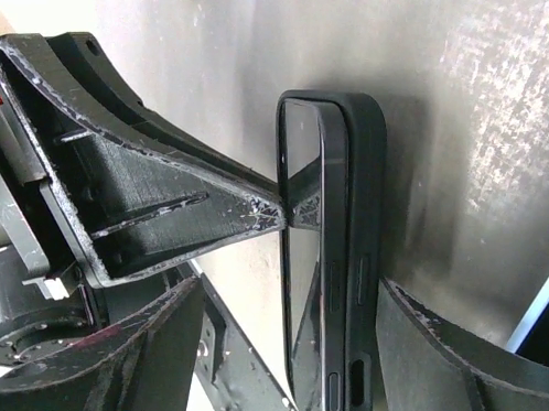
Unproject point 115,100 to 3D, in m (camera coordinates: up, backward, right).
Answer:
(0.044, -0.189, -0.067)

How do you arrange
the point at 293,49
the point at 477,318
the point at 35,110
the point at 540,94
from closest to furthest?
the point at 540,94 → the point at 477,318 → the point at 35,110 → the point at 293,49

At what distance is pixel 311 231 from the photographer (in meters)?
0.15

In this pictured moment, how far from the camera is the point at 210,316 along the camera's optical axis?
1.051 feet

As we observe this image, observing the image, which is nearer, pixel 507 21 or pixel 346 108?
pixel 507 21

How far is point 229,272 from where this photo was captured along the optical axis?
29.5cm

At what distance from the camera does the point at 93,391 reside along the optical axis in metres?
0.07

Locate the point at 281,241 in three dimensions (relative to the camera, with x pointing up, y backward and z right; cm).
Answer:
(-1.7, -20.1, 0.4)

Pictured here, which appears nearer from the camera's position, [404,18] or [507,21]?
[507,21]

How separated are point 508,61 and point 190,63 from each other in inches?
8.66

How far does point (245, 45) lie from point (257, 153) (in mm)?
54

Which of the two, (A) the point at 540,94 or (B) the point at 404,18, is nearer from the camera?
(A) the point at 540,94

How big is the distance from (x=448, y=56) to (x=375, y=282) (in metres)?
0.07

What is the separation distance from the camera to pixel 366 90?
154 mm

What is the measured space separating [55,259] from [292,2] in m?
0.14

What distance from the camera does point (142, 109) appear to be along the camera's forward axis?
199 millimetres

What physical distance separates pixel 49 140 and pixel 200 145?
0.194 ft

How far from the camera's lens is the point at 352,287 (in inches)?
5.33

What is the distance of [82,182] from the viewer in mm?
174

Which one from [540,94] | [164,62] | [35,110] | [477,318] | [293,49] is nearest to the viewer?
[540,94]

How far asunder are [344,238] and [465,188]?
0.04m

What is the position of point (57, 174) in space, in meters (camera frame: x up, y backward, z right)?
(0.011, -0.165, -0.080)

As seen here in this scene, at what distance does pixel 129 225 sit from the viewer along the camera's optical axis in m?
0.18
